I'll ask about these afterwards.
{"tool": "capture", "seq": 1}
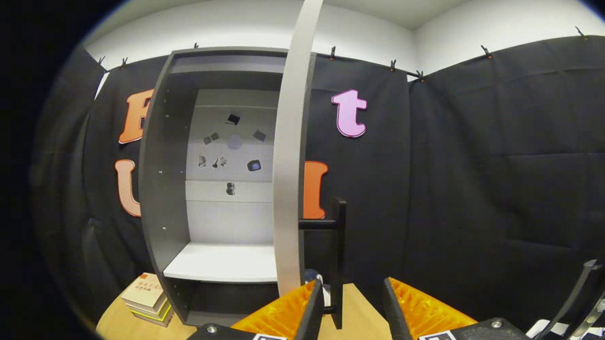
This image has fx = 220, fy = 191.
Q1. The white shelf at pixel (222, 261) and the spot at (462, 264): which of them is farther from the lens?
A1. spot at (462, 264)

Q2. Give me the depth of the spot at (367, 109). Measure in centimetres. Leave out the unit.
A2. 99.3

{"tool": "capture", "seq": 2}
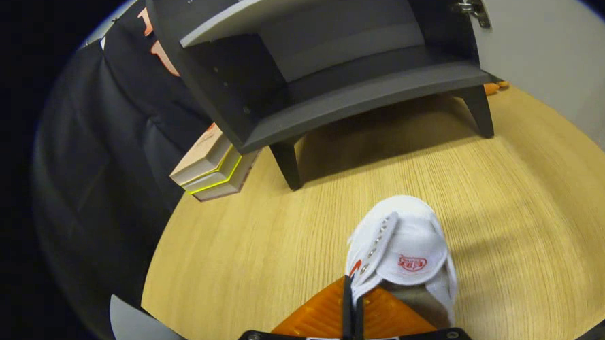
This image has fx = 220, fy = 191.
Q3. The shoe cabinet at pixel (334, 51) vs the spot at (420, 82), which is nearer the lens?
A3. spot at (420, 82)

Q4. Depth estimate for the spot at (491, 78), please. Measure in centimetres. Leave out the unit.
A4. 15.8

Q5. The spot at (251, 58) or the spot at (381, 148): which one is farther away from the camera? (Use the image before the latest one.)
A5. spot at (381, 148)

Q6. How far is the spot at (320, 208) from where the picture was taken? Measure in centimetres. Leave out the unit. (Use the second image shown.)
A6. 28.7

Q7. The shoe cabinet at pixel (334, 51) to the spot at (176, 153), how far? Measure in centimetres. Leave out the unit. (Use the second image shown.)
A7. 79.2

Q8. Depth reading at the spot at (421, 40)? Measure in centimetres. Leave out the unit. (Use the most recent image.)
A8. 35.8

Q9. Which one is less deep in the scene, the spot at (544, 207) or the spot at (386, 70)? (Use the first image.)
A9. spot at (544, 207)

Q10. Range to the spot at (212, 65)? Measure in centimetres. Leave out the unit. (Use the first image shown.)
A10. 46.1

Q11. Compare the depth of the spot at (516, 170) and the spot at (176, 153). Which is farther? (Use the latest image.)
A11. spot at (176, 153)

